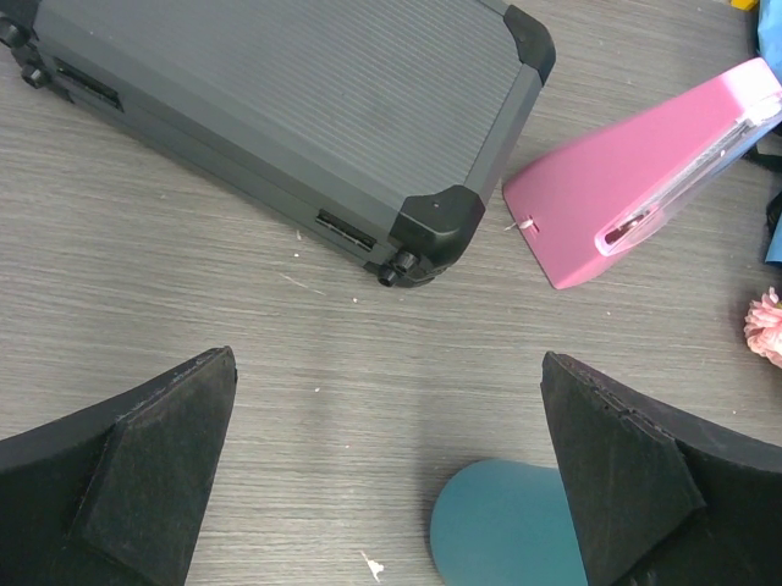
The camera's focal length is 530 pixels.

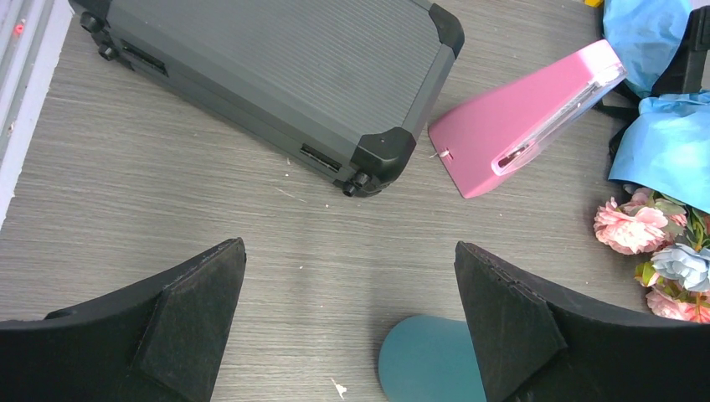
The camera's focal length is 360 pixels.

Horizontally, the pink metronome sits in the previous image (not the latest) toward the right.
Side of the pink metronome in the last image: right.
